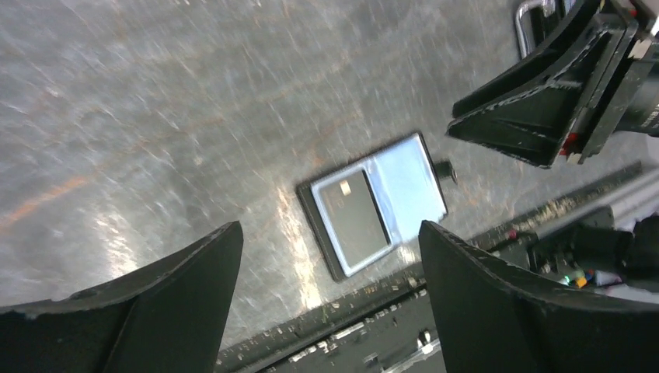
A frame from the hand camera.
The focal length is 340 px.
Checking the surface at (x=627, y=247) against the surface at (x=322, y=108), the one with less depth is the surface at (x=322, y=108).
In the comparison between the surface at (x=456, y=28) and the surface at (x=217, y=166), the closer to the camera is the surface at (x=217, y=166).
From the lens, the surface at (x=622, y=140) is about 56 cm away.
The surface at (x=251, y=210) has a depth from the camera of 30 cm.
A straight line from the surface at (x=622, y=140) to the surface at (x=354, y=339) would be 56 cm long.
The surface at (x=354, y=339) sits 34 cm from the camera.
